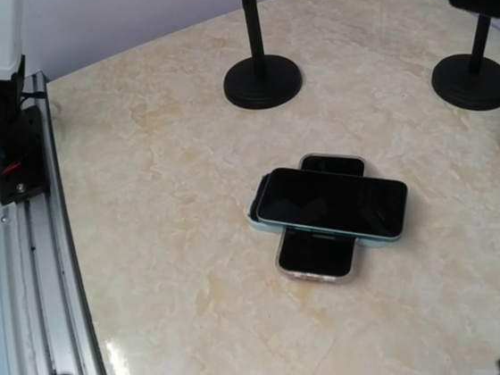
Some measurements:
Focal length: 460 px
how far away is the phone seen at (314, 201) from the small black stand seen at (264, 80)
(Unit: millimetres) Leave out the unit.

237

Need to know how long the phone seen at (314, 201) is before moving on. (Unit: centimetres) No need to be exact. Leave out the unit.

15

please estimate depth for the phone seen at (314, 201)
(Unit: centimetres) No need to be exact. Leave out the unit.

46

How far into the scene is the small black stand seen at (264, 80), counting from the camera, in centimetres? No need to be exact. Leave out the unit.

63

